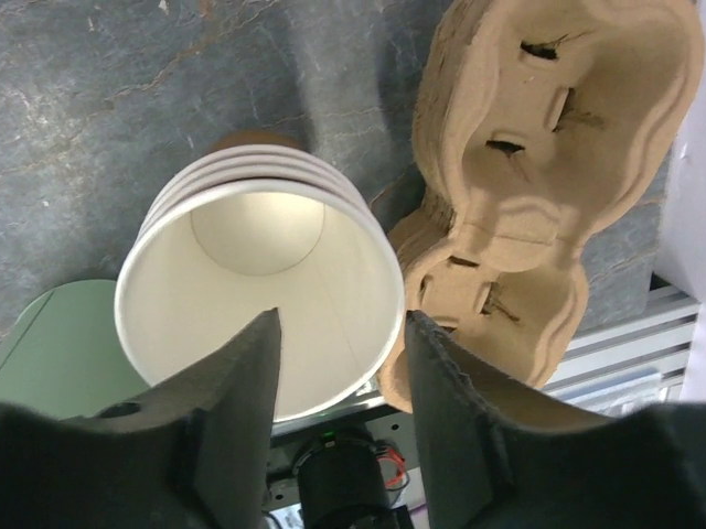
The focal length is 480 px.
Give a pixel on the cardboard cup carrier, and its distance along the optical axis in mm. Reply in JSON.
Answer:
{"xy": [544, 165], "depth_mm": 244}

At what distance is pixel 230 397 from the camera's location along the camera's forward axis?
0.279 feet

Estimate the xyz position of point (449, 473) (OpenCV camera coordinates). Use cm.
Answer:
(1.8, 3.8, 8.7)

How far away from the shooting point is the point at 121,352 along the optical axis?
217 mm

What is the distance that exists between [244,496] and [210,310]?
10.8 centimetres

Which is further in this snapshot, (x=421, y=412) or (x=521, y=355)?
(x=521, y=355)

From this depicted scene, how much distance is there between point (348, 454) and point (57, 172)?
0.253m

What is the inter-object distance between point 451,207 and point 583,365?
0.826 ft

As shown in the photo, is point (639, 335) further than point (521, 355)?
Yes

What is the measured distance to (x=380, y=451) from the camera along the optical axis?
370 mm

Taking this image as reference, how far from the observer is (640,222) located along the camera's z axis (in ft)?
1.085

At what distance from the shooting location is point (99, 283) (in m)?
0.263

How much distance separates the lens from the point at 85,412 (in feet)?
0.605

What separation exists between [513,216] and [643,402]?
0.319m

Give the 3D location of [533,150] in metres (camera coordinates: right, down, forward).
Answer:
(0.092, -0.058, 0.243)

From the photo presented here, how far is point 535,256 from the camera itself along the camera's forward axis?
0.221 meters

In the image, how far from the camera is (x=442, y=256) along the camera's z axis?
0.213 meters

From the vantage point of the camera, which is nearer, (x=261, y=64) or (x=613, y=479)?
(x=613, y=479)
